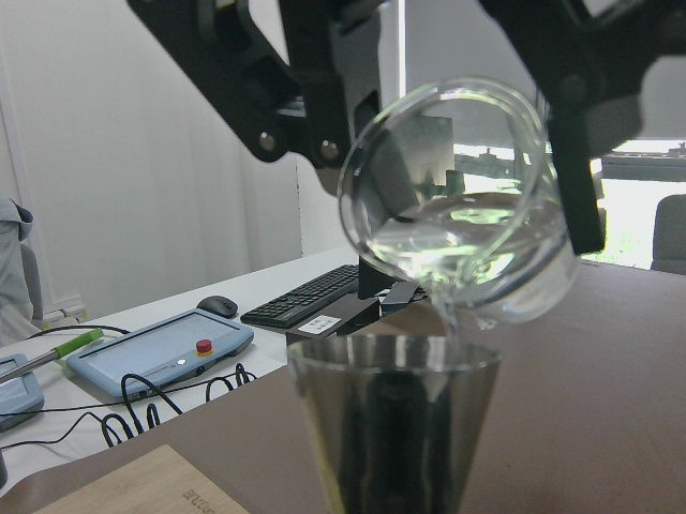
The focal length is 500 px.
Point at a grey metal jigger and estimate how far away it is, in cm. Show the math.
Location: (397, 404)
Opposite edges: (309, 424), (480, 424)
Apparent size = 480 - 309 = 171 px
Real size ~ 4.1 cm
Depth = focal length * real size / apparent size = 500 * 4.1 / 171 = 12.0 cm
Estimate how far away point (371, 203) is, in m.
0.139
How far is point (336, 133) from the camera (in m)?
0.138
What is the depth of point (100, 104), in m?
2.318
